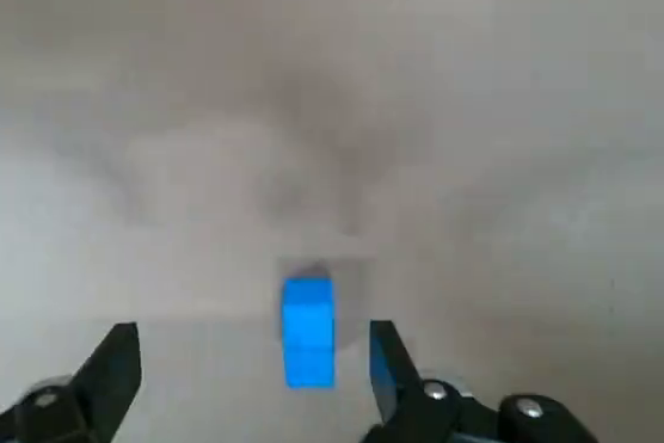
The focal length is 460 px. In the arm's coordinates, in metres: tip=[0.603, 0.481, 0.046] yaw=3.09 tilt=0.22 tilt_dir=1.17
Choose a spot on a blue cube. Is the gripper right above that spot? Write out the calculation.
Blue cube: at (309, 332)
Spot straight below the gripper: (269, 272)
Error right in the image ≈ 0.018 m
Error up in the image ≈ -0.011 m
Image right, in the arm's axes = (cos(yaw), sin(yaw)) = (cos(3.09), sin(3.09)) = (-0.999, 0.052)
Image up, in the arm's axes = (-sin(yaw), cos(yaw)) = (-0.052, -0.999)
Move = error right × image right + error up × image up = 0.018 × (-0.999, 0.052) + (-0.011) × (-0.052, -0.999) = (-0.017, 0.012) m
Goal = tip + move = (0.603, 0.481) + (-0.017, 0.012) = (0.586, 0.493) m
Length of the move = √((-0.017)² + 0.012²) = 0.021 m
Lined up (within 0.02 m)? 0.021 ≥ 0.02, so no
